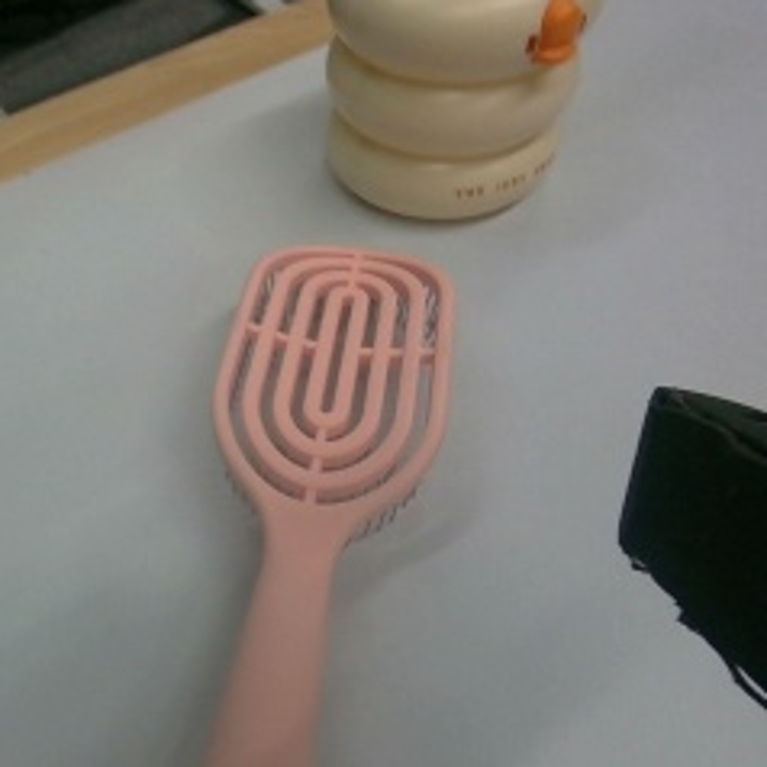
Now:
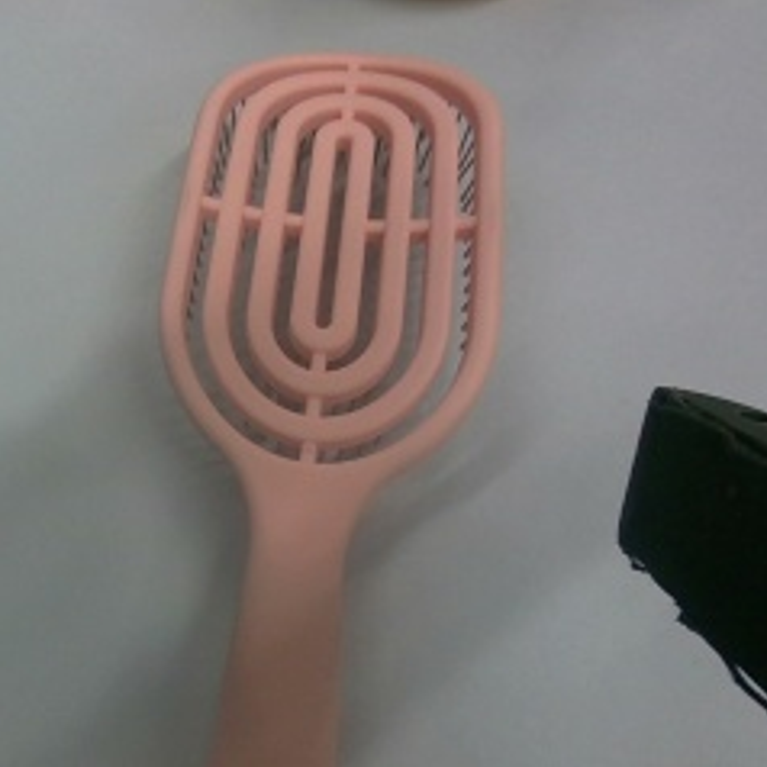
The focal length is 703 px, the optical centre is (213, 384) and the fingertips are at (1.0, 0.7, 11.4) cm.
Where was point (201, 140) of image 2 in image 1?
[248, 292]
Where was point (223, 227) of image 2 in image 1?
[262, 343]
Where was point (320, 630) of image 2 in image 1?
[313, 631]
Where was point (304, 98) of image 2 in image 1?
[322, 271]
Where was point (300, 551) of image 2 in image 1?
[299, 567]
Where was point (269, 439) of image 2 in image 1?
[282, 486]
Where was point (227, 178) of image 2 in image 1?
[266, 314]
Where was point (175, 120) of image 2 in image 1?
[227, 290]
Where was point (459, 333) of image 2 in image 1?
[421, 421]
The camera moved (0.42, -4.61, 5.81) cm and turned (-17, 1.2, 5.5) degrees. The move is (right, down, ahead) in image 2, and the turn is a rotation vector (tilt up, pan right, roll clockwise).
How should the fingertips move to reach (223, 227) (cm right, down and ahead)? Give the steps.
In image 1: (262, 343)
Lens distortion: small
Corrected for the turn = (262, 343) rotated by (17, -1.2, -5.5) degrees = (235, 120)
Shift in y = 120 - 227 = -107 px
Pixels from centre = 120 - 384 = -264 px
Depth = (focal length × move down - pixels from centre × move ahead) / shift = (703 × (-4.61) - (-264) × 5.81) / (-107) = (-3240.83 - (-1533.84)) / (-107) = -1706.99 / (-107) = 16.0 cm
Right of the camera = (x - centre x) × depth / focal length = (223 - 213) × 16.0 / 703 = 0.2 cm
Down from the camera = (y - centre y) × depth / focal length = (227 - 384) × 16.0 / 703 = -3.6 cm
Offset = (right, down, depth) - fingertips = (0.2, -3.6, 16.0) - (1.0, 0.7, 11.4) = (-0.8, -4.3, 4.6) cm
If I closed now, would that point be between the fingertips? no
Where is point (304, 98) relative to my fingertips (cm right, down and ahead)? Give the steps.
In image 1: (322, 271)
Lens distortion: small
Corrected for the turn = (322, 271) rotated by (17, -1.2, -5.5) degrees = (294, 29)
Shift in y = 29 - 98 = -69 px
Pixels from centre = 29 - 384 = -355 px
Depth = (focal length × move down - pixels from centre × move ahead) / shift = (703 × (-4.61) - (-355) × 5.81) / (-69) = (-3240.83 - (-2062.55)) / (-69) = -1178.28 / (-69) = 17.1 cm
Right of the camera = (x - centre x) × depth / focal length = (304 - 213) × 17.1 / 703 = 2.2 cm
Down from the camera = (y - centre y) × depth / focal length = (98 - 384) × 17.1 / 703 = -7.0 cm
Offset = (right, down, depth) - fingertips = (2.2, -7.0, 17.1) - (1.0, 0.7, 11.4) = (1.2, -7.7, 5.7) cm
If I closed now, would that point be between the fingertips? no
